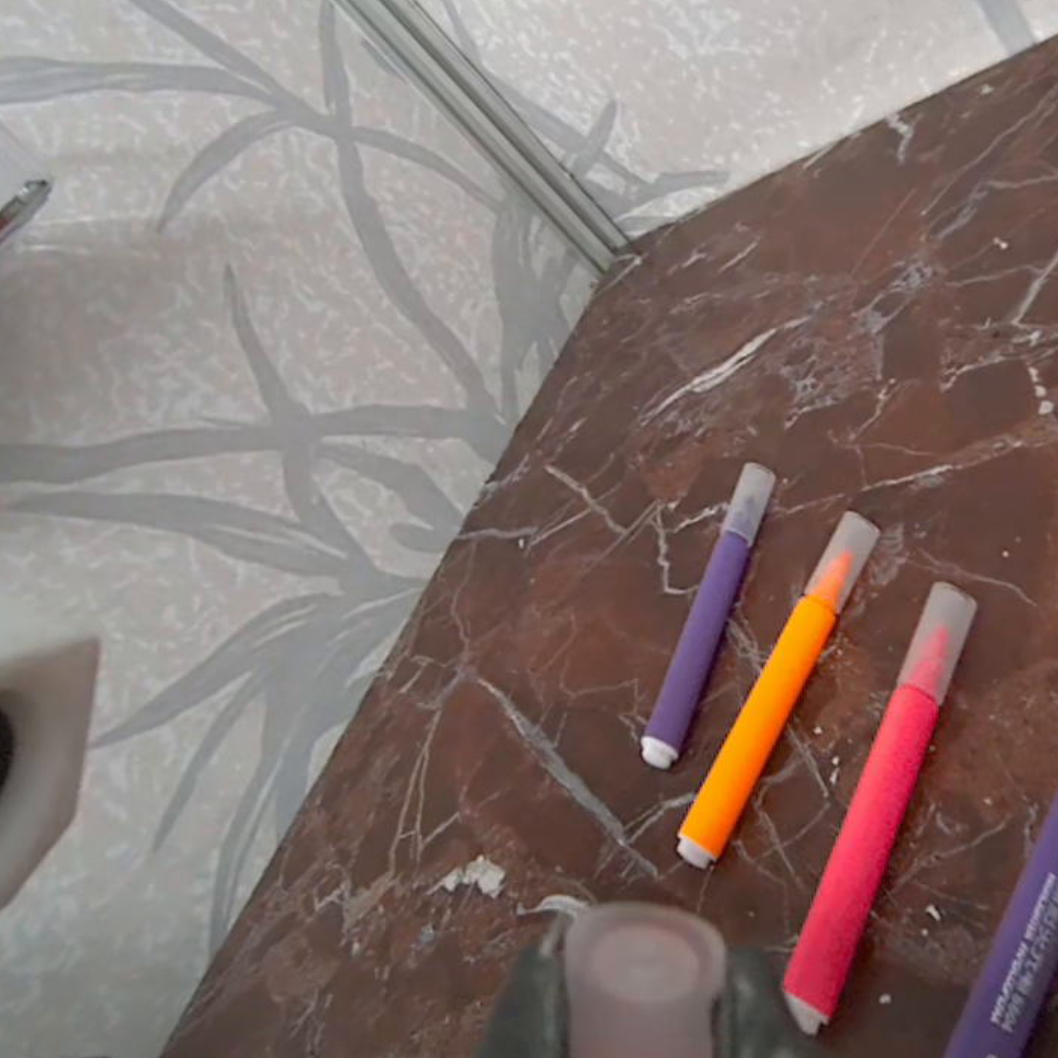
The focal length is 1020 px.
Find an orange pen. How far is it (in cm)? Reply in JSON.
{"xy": [748, 744], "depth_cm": 36.7}
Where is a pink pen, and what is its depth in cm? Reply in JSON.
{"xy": [850, 881], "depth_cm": 30.2}
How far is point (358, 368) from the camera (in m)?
0.757
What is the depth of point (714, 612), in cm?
43.2
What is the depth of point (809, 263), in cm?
58.8
